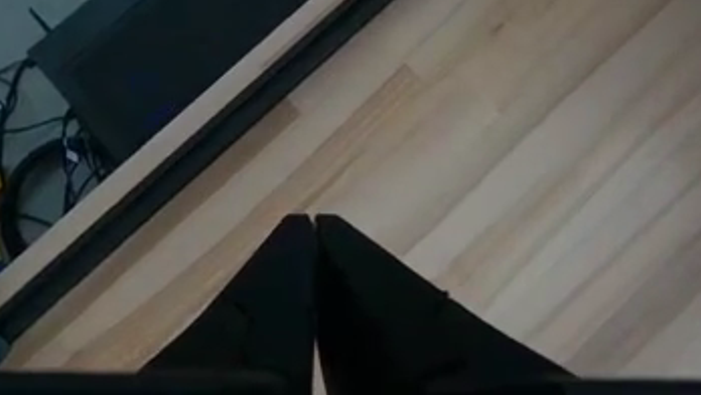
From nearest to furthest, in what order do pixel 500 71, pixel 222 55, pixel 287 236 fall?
1. pixel 287 236
2. pixel 500 71
3. pixel 222 55

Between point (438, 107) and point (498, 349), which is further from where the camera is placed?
point (438, 107)

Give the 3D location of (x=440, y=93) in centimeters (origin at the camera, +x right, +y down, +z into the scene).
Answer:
(6.0, -7.2, 45.8)

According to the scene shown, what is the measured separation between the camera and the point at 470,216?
45.0 centimetres

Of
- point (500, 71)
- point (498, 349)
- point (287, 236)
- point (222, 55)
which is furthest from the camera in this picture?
point (222, 55)

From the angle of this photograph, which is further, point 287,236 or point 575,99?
point 575,99

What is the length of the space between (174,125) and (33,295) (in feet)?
0.482

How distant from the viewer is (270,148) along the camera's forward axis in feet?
1.463

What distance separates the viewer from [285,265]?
85mm

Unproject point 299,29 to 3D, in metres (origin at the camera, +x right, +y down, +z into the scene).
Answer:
(-0.036, -0.117, 0.448)

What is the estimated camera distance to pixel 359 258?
0.089 m

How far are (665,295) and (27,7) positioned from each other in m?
1.314

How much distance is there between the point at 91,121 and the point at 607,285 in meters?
0.609

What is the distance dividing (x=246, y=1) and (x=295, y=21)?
0.399m

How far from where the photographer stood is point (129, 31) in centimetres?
80.3

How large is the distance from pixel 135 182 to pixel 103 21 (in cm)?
47.2

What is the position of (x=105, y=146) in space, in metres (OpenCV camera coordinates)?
(-0.306, -0.063, 0.782)

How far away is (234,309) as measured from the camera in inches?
2.83

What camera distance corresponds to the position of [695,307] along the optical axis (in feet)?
1.484

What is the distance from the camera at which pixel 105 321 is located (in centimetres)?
42.5

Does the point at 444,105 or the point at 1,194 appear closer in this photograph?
the point at 444,105

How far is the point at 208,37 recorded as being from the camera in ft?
2.652

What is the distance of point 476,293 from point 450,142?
0.330ft
